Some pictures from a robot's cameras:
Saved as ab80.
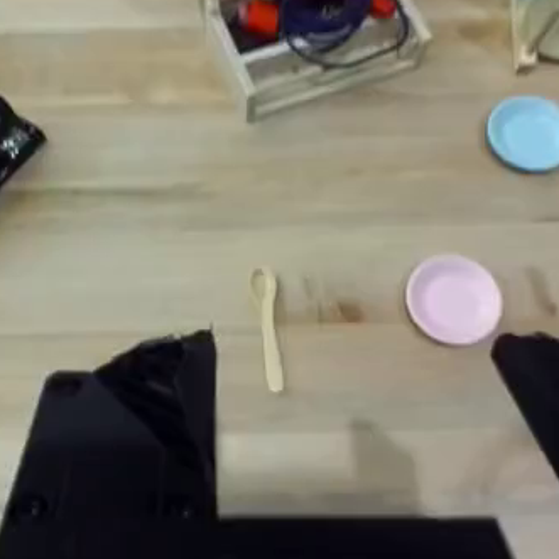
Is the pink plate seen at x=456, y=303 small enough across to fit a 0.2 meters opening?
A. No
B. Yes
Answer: B
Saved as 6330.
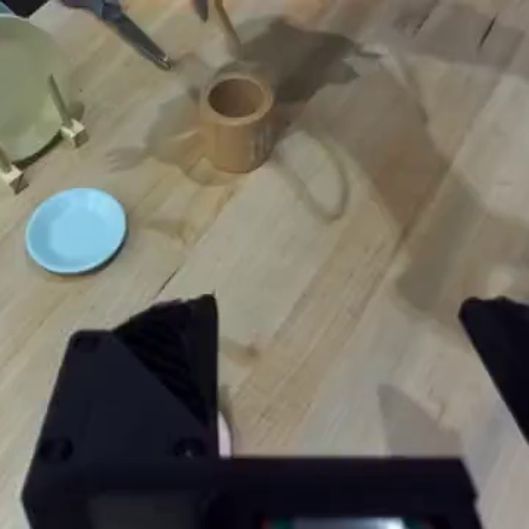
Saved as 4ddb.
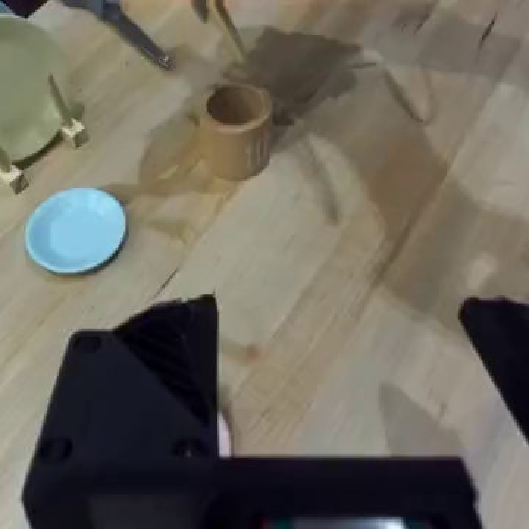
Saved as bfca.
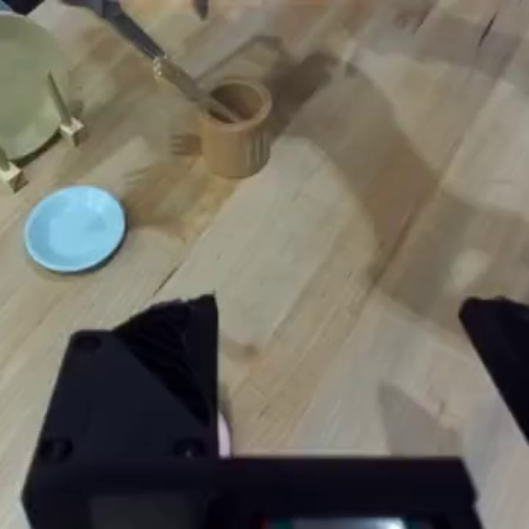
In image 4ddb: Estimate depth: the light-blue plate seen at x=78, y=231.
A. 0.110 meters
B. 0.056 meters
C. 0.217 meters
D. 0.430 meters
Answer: D
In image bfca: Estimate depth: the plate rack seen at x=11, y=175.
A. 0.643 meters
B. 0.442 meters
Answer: B
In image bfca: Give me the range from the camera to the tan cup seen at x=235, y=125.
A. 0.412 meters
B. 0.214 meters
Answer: A
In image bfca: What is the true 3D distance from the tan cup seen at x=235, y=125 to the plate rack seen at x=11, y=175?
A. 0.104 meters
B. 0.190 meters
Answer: B
